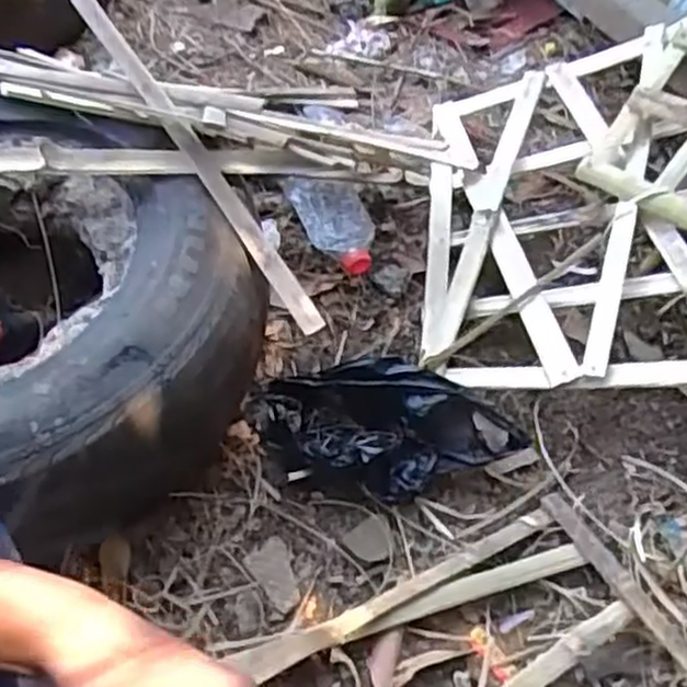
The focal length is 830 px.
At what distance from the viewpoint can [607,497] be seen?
900 millimetres

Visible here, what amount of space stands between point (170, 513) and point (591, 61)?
2.761ft

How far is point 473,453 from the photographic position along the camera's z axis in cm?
92.6

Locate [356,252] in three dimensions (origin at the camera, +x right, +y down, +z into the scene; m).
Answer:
(0.016, -0.115, 1.035)

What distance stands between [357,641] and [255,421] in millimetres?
261

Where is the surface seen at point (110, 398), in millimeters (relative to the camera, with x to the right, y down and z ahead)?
(-199, 46, 708)

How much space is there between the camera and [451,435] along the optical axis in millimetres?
927

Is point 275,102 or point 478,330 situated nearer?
point 478,330

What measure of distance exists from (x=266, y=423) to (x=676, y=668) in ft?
1.52

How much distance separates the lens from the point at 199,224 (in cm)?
84.3

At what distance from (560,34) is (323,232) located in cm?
71.2

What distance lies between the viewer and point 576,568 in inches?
33.14

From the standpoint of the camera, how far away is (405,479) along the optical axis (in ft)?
2.87

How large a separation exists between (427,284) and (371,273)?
76mm

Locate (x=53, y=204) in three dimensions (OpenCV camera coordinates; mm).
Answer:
(-341, -164, 957)

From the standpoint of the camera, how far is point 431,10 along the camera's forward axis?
1.58 metres

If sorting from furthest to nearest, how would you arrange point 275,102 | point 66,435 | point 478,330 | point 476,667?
point 275,102, point 478,330, point 476,667, point 66,435

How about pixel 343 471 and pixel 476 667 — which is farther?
pixel 343 471

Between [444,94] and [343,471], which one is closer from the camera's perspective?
[343,471]

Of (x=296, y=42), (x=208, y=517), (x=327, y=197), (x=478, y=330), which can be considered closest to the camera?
(x=208, y=517)

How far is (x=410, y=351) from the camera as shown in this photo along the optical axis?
1033 mm

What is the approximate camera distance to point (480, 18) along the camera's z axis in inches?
60.30

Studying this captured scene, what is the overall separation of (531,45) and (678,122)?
1.787 feet
